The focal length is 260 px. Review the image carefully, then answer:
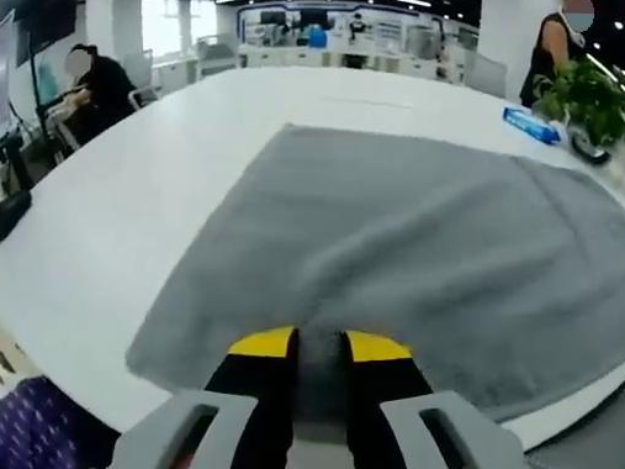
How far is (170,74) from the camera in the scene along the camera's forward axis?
2296 mm

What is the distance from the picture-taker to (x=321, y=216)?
7.94 inches

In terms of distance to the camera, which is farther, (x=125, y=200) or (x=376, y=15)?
(x=376, y=15)

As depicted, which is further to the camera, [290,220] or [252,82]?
[252,82]

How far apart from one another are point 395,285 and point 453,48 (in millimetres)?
3219

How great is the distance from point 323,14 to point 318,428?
618.7 cm

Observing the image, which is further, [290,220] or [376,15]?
[376,15]

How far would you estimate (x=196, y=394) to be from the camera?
2.52 inches

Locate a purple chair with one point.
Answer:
(27, 454)

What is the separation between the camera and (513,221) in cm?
19.9

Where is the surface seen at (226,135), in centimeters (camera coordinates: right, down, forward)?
(-12.2, -13.8, 33.4)

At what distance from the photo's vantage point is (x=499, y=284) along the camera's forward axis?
0.15 meters

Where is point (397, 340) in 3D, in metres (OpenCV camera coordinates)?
(0.044, 0.056, 0.124)

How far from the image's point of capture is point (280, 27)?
4194 mm

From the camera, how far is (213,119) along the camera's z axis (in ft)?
1.31

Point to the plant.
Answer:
[596,105]

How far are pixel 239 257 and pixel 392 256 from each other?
0.10m

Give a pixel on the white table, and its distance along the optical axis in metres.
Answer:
(132, 207), 0.209 metres

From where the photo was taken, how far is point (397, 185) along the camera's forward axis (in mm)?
237

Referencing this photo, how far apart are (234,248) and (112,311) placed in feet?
0.32

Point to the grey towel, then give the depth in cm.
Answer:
(403,232), 18.8 cm
